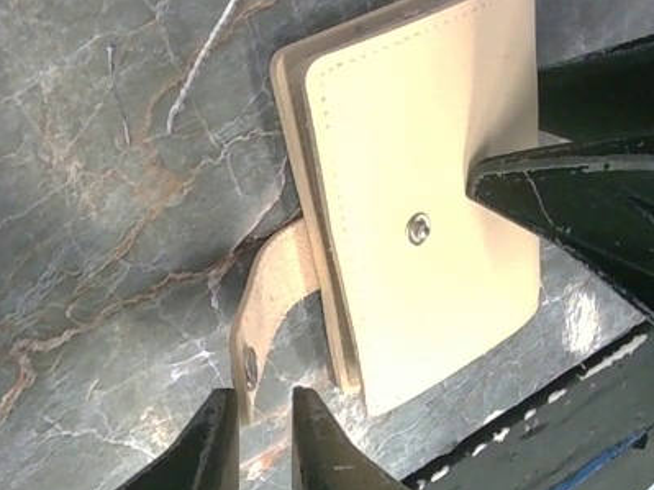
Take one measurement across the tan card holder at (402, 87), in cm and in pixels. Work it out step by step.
Physical size ≈ 10.7 cm
Edge pixels: (381, 10), (386, 410)
Apparent size = √((386 - 381)² + (410 - 10)²) = 400 px
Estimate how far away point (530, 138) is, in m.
0.20
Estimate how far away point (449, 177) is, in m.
0.18
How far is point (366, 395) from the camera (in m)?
0.20
